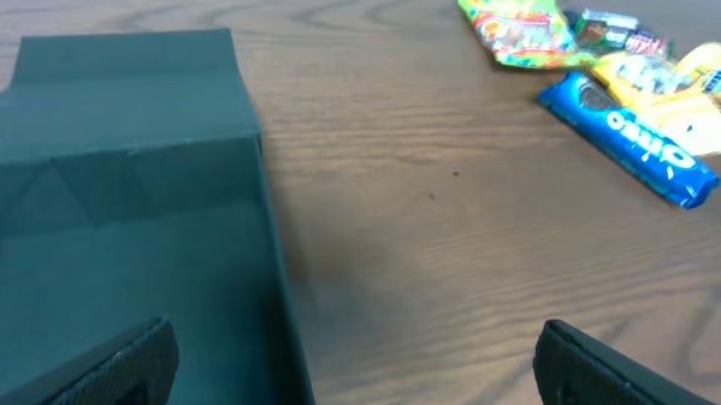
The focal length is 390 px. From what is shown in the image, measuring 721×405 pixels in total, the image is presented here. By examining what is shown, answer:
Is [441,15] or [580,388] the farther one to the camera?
[441,15]

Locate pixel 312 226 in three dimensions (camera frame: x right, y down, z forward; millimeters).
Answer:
(-38, 19, 308)

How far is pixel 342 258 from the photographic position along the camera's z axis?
0.973 ft

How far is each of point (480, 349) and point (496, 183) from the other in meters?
0.158

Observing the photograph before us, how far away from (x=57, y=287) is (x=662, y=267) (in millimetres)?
471

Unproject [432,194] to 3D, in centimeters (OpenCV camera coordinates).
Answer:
(6.3, -0.7, 34.7)

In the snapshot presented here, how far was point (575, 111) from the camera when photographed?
41.2cm

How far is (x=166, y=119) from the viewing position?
260mm

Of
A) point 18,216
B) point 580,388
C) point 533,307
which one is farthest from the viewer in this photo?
point 533,307

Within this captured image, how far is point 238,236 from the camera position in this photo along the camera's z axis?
29.2 centimetres

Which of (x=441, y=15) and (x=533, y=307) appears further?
(x=441, y=15)

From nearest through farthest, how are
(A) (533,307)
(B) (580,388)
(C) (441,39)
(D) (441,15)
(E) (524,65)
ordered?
1. (B) (580,388)
2. (A) (533,307)
3. (E) (524,65)
4. (C) (441,39)
5. (D) (441,15)

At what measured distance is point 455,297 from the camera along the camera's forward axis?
0.963ft

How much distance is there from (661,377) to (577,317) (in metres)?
0.269

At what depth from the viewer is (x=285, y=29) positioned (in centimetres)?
45.3

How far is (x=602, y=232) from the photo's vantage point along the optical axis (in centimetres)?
35.4

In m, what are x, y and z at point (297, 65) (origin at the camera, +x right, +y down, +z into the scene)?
(-0.068, -0.148, 0.419)

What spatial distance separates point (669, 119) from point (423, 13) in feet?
1.038

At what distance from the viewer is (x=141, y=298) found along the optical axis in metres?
0.255

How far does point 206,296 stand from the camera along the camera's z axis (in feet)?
0.862

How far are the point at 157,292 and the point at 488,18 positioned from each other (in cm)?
49.3

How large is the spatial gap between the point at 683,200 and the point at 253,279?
396 mm

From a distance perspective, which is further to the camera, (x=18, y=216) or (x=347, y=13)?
(x=347, y=13)
